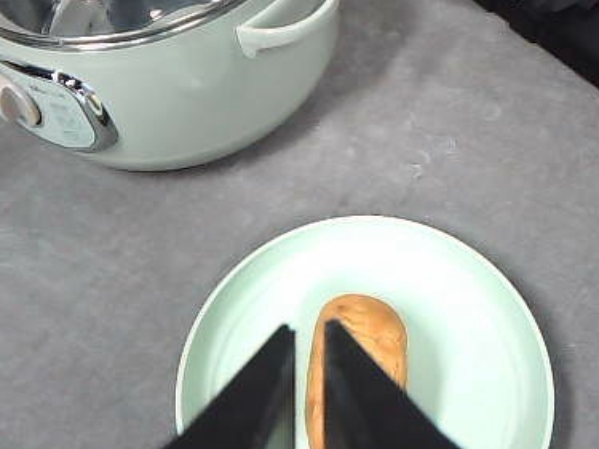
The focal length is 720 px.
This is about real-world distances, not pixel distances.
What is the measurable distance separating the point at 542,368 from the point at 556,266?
0.078 m

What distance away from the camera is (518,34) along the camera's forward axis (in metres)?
0.540

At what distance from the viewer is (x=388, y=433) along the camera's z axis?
88 mm

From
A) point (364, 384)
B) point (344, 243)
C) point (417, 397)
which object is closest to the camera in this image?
point (364, 384)

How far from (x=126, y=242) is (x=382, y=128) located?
0.194 metres

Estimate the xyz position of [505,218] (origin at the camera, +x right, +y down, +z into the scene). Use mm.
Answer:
(131, -4, 460)

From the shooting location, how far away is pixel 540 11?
516 mm

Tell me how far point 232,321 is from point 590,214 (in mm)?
231

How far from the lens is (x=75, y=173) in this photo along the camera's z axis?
0.530 meters

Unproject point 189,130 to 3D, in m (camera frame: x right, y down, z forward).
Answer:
(-0.070, -0.060, 0.456)

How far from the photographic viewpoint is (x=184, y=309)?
459mm

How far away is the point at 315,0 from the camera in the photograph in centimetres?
44.1

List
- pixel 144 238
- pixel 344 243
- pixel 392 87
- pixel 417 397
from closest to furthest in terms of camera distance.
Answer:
pixel 417 397 < pixel 344 243 < pixel 144 238 < pixel 392 87

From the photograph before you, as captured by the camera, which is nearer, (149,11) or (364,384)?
(364,384)

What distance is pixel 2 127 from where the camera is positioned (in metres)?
0.564

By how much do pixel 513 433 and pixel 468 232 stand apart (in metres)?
0.128

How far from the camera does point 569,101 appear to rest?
0.500 metres

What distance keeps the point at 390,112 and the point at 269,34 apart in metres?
0.140

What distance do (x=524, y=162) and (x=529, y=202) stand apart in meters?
0.032

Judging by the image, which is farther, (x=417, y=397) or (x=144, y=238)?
(x=144, y=238)

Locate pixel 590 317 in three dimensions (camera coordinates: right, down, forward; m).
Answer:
(0.167, 0.053, 0.419)

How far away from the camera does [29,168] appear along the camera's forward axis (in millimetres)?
538

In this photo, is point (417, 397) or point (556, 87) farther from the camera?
point (556, 87)
